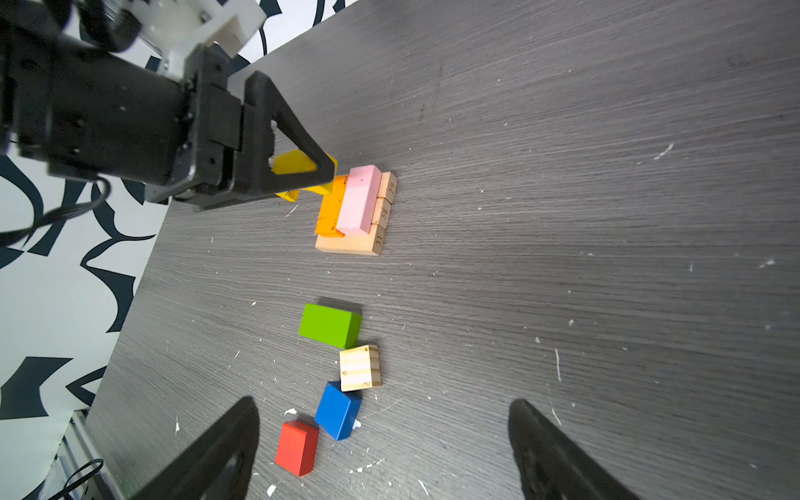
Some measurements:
(1) Taking image rows numbered from the top, is the row of the pink block @ (356, 211) minus the row of the red square @ (296, 455) negative or positive?
Solution: Negative.
(2) If you swept your eyes up from the bottom edge of the picture, which of the green block @ (329, 325) or the pink block @ (356, 211) would you come to first?
Solution: The green block.
(3) If someone said the camera shows the red square @ (296, 455) on the gripper's right, would you agree or disagree?
Solution: Disagree.
(4) Would the orange block @ (331, 200) survive a crop that discards everything to the right of the gripper?
Solution: Yes.
